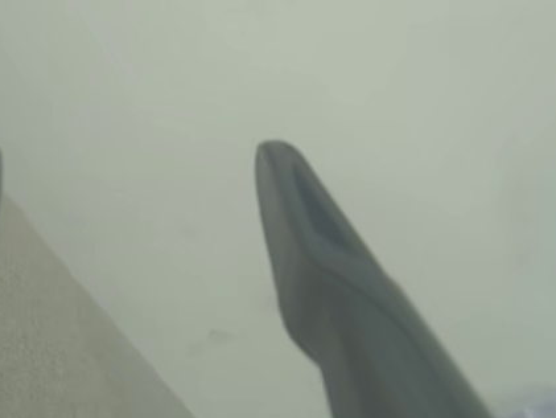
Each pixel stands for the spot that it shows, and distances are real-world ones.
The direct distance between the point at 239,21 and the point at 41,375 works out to 406 mm.
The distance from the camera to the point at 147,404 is 568 mm.
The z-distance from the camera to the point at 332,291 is 81 mm.
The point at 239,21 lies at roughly 654 mm from the camera.
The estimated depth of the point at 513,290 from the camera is 1078 mm.
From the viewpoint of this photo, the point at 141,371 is 591 mm away.
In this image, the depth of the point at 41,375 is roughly 399 mm.
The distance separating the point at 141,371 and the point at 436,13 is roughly 480 mm.
